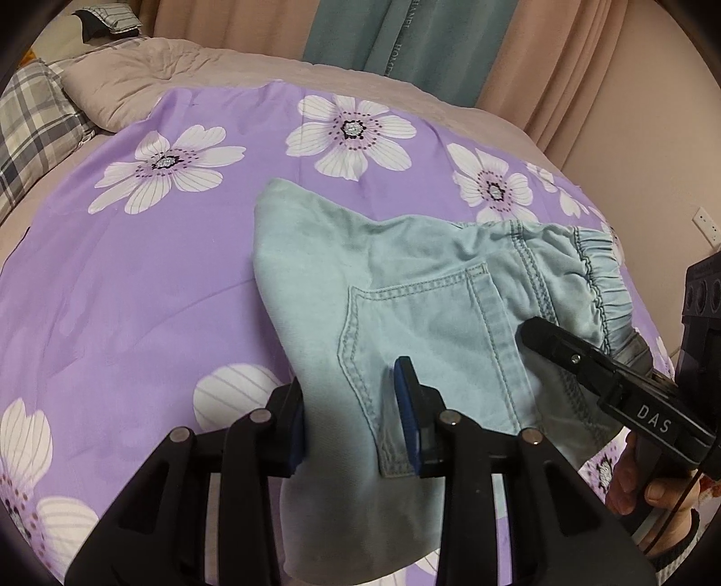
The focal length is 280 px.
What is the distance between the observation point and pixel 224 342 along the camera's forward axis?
0.18 m

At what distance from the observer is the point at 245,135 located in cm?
37.9

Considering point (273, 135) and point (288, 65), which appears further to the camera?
point (288, 65)

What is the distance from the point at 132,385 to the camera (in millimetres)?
132

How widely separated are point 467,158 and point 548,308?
1.333 ft

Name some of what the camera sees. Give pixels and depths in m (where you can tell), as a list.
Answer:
- folded light blue denim pants (418, 288): 0.154 m
- wall (666, 149)
- grey quilt (149, 76)
- purple flowered bedspread (134, 280): 0.180 m

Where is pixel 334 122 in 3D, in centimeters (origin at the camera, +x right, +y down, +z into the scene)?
(-4.7, -29.3, 40.4)

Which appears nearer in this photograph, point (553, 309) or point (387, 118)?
point (553, 309)

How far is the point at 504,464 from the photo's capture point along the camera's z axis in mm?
63

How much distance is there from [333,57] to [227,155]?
88.3 centimetres

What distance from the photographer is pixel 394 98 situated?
684 mm

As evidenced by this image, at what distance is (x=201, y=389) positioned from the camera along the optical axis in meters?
0.15

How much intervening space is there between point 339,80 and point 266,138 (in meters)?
0.50

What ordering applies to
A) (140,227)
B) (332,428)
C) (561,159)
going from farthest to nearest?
(561,159) → (140,227) → (332,428)

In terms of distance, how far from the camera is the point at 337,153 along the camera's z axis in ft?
1.29

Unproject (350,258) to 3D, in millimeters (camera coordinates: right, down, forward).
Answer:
(-6, -20, 152)

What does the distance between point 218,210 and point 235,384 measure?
0.20m

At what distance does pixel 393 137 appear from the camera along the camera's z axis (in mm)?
422
